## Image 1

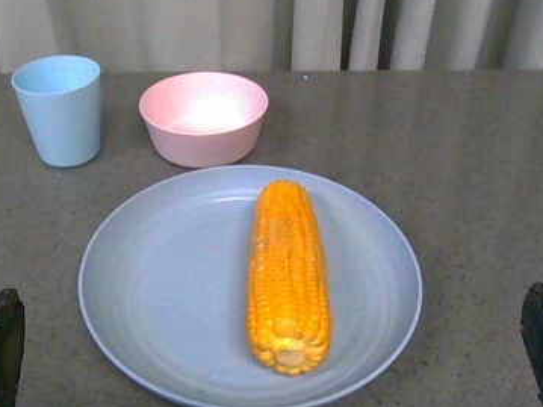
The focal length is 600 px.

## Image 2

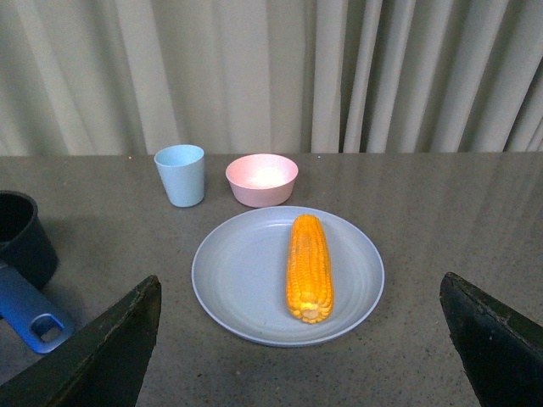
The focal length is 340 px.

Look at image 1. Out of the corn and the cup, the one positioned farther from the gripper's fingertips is the cup.
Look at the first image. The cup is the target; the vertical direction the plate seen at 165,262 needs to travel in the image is up.
